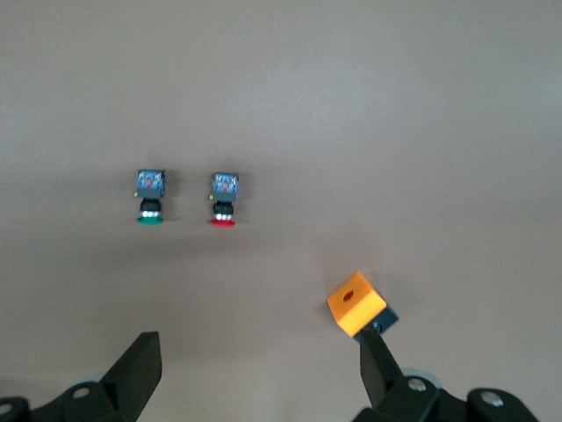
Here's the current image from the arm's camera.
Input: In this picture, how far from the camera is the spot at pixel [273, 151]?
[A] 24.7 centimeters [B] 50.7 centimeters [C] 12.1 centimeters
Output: B
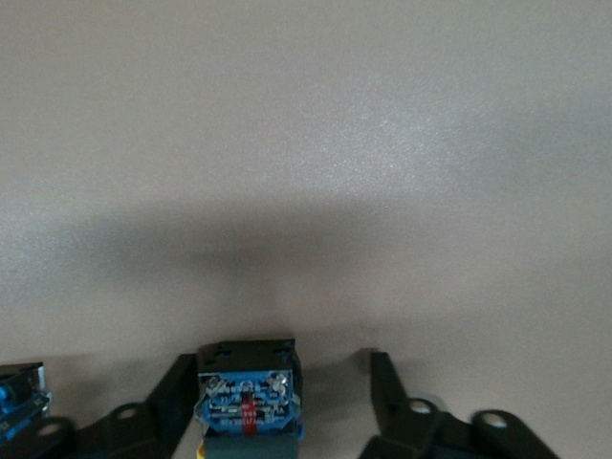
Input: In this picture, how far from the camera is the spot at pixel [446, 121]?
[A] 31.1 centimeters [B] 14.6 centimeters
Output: B
